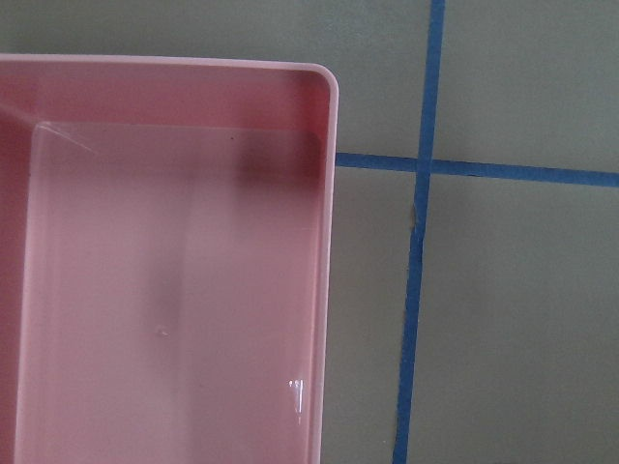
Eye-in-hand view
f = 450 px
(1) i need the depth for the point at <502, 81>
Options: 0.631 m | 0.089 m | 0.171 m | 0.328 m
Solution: 0.328 m
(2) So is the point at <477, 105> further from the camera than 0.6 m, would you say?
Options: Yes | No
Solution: No
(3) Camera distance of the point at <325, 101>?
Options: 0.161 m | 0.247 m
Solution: 0.247 m
